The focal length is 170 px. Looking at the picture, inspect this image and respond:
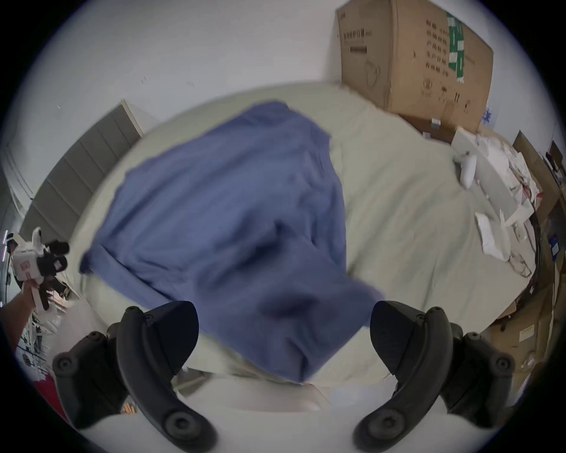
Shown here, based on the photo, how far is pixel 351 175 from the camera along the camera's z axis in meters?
0.24

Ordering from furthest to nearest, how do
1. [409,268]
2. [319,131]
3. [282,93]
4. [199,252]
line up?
[282,93] → [319,131] → [199,252] → [409,268]

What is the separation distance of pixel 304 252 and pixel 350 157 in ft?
0.66

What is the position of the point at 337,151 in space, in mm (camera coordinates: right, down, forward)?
(101, -140, 283)

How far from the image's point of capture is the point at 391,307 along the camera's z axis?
7.6 cm

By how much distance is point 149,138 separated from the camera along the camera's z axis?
2.221ft

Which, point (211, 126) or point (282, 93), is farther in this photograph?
point (282, 93)

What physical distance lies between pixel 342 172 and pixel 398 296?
0.651ft

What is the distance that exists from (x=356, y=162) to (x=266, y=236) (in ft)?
0.66

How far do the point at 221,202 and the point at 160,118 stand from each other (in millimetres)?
1266

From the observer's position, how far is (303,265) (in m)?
0.18

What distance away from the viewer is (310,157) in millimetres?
269

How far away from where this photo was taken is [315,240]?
0.645ft

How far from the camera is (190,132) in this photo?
48.0 cm

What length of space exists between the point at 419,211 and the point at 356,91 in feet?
2.35

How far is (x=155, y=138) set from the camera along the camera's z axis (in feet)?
2.03

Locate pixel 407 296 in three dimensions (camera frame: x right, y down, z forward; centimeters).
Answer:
(13.8, 7.7, 14.1)

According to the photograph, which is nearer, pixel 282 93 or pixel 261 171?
pixel 261 171

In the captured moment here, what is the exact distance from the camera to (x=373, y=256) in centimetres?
17.3

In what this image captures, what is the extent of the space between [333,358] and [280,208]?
189mm

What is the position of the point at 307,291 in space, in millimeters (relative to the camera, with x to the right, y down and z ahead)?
(26, 69, 168)

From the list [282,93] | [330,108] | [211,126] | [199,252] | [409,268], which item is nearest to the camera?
[409,268]

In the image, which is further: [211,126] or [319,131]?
[211,126]
